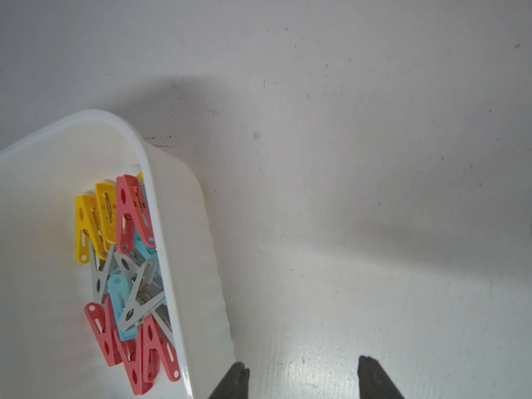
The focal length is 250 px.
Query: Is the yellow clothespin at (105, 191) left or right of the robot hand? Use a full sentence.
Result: Horizontally, the yellow clothespin at (105, 191) is offset from the gripper to the left.
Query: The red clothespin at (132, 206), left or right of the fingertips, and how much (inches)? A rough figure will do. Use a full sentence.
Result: The off-center distance of the red clothespin at (132, 206) from the gripper centerline is 4 inches left.
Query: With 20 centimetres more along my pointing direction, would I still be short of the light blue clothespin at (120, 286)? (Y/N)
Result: N
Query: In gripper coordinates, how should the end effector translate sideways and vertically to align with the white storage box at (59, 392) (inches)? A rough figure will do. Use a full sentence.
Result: The alignment correction needed for the white storage box at (59, 392) in the gripper's own frame is 7 inches left and 4 inches down.
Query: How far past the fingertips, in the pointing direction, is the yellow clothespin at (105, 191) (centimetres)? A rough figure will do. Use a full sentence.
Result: Ignoring sideways offset, the yellow clothespin at (105, 191) is ahead of the fingertips along the gripper's axis by 13 centimetres.
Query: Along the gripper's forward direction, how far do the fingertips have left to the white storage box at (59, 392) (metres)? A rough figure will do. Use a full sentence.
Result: To be level with the white storage box at (59, 392), the gripper must still advance 0.05 metres.
